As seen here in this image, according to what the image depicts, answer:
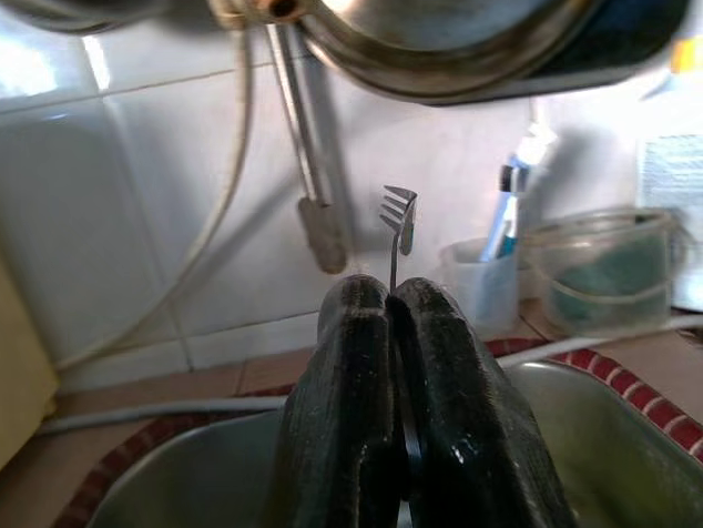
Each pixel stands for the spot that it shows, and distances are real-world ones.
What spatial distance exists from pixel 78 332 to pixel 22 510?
0.168 metres

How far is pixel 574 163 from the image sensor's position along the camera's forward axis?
438mm

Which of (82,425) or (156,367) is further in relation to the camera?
(156,367)

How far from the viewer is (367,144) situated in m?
0.416

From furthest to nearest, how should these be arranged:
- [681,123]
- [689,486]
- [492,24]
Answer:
[681,123] > [492,24] > [689,486]

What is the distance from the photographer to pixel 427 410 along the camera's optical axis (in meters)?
0.062

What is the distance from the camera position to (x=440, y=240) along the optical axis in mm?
448

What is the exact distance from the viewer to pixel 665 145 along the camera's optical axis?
14.67 inches

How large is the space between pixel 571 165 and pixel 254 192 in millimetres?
313

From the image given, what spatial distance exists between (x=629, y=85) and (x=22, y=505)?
0.619 m

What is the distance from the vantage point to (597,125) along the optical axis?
43.1 centimetres

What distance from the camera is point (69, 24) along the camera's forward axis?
0.345 m

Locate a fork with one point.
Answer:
[398, 225]

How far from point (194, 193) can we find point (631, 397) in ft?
1.302

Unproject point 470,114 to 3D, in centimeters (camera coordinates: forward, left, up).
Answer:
(41.8, -11.3, 14.2)

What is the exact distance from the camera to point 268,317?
18.03 inches

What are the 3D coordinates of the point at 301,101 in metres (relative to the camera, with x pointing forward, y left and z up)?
(0.374, 0.043, 0.137)

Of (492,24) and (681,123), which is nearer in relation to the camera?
(492,24)
